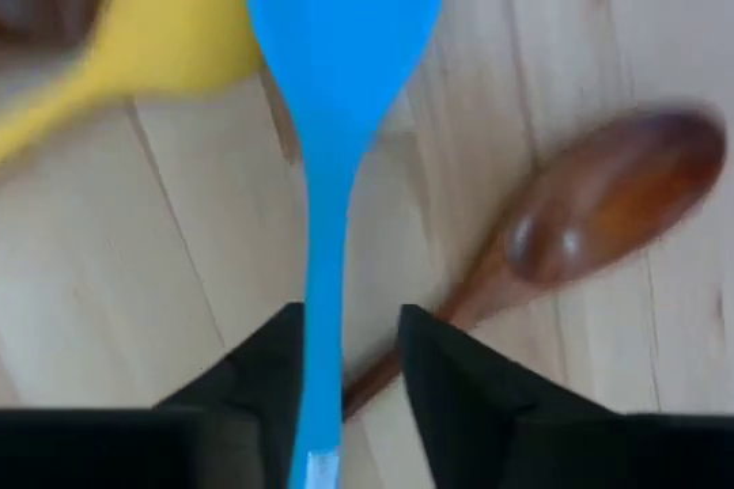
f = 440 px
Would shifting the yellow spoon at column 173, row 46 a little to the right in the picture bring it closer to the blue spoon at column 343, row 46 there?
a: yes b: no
a
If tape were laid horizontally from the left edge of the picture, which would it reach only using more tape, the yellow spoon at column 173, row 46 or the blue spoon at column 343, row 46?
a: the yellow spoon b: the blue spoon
b
